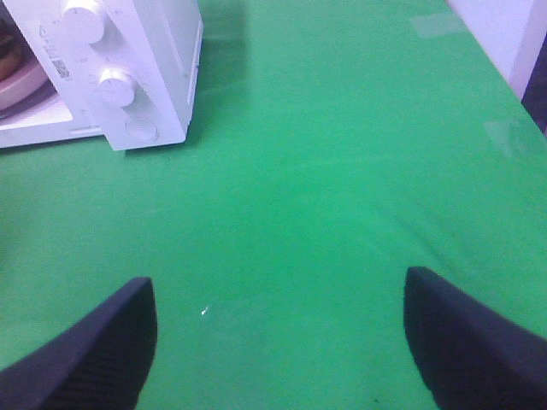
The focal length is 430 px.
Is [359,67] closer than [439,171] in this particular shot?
No

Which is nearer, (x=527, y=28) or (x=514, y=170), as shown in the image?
(x=514, y=170)

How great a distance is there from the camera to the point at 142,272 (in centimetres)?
42.2

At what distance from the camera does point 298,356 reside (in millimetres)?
349

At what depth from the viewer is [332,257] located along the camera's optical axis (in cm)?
40.8

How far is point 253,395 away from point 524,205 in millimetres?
312

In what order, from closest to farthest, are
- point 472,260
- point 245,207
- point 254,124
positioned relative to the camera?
point 472,260 < point 245,207 < point 254,124

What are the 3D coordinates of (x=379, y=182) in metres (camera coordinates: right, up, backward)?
(0.114, 0.007, -0.464)

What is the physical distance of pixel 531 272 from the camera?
375mm

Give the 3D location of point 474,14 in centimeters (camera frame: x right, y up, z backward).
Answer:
(29.9, 26.0, -64.3)

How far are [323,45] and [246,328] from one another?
45.8 cm

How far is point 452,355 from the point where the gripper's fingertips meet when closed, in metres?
0.048

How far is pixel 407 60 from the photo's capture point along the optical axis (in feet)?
2.002

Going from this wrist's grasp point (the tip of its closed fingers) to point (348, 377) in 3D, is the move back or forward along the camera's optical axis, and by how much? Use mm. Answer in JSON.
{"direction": "forward", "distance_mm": 213}

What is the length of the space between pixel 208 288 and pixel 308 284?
0.305 feet

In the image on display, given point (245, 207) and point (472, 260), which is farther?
point (245, 207)

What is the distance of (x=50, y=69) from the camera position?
0.442 m

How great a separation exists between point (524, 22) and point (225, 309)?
21.52 inches

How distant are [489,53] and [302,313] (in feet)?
1.685

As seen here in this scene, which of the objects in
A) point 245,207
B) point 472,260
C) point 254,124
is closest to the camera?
point 472,260

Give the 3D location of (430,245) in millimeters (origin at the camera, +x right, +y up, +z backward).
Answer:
(147, -53, -405)

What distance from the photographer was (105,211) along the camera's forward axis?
1.581 ft

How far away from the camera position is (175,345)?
14.50 inches

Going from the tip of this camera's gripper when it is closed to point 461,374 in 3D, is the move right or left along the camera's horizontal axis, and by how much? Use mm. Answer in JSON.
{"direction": "right", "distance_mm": 38}

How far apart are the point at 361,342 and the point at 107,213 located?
0.305 metres

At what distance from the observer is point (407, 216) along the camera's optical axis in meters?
0.430

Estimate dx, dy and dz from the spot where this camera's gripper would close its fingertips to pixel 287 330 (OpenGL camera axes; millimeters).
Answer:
(11, -90, -244)
